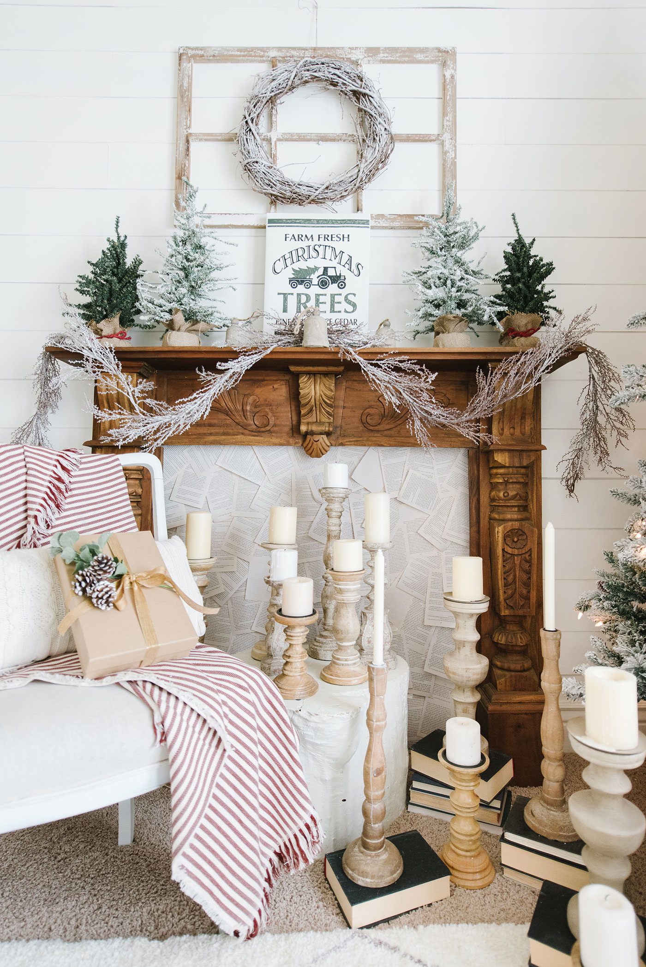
farther one between the snowy twig garland at column 380, row 373 and the hardcover book at column 396, row 895:
the snowy twig garland
lens-to-gold ribbon on gift at column 137, row 600 distance:
1.2 meters
direct distance the hardcover book at column 396, row 895–the kraft paper gift box at column 124, row 625:
0.7 meters
